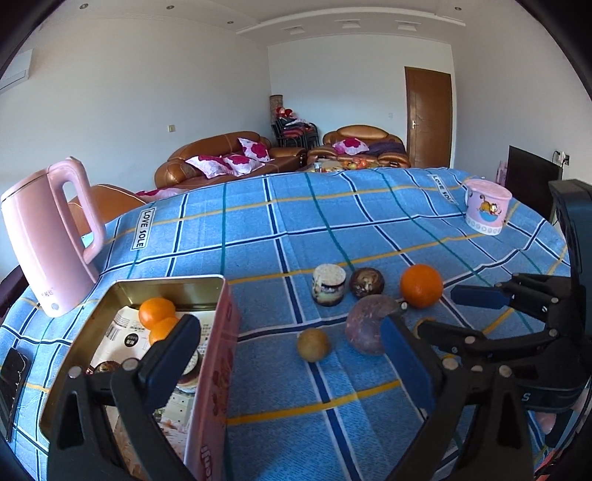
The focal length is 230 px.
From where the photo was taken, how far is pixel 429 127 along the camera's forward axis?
3021mm

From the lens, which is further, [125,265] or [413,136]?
[413,136]

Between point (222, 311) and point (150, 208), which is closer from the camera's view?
point (222, 311)

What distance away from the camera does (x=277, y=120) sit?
351.5cm

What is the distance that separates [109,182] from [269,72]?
3.725 meters

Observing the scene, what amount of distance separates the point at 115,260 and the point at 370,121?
4.266 meters

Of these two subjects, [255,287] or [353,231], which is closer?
[255,287]

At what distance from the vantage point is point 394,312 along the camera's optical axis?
14.7cm

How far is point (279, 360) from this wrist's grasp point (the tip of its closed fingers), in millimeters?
66

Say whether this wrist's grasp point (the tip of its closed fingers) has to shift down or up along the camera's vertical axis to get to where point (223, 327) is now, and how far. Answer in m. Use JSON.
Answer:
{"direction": "down", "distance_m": 0.021}

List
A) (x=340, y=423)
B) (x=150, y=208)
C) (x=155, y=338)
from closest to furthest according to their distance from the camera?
(x=340, y=423), (x=155, y=338), (x=150, y=208)

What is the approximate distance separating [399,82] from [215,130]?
3238mm

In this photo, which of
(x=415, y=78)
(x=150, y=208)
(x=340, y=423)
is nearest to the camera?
(x=340, y=423)

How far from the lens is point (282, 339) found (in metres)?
0.188

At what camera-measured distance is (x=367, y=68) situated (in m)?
2.849

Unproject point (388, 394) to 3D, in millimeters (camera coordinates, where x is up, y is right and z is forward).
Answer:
(-104, 73, 131)

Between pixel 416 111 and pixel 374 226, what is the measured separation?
4.176 m

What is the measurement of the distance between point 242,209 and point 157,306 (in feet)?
0.725

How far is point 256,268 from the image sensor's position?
277 mm

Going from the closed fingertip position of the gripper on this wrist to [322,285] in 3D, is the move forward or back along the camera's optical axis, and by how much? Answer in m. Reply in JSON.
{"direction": "forward", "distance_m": 0.077}

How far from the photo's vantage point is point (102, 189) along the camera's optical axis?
33.84 inches

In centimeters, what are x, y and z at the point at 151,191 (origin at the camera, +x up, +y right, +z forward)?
(43.4, -97.9, 134.5)

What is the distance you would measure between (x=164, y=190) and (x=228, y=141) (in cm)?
177.5

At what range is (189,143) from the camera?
7.942ft

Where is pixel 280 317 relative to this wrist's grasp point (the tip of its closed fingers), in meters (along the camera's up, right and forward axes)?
(-0.027, -0.008, 0.079)

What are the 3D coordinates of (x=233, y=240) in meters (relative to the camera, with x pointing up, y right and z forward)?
(0.019, -0.081, 0.322)

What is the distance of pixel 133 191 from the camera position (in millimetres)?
1901
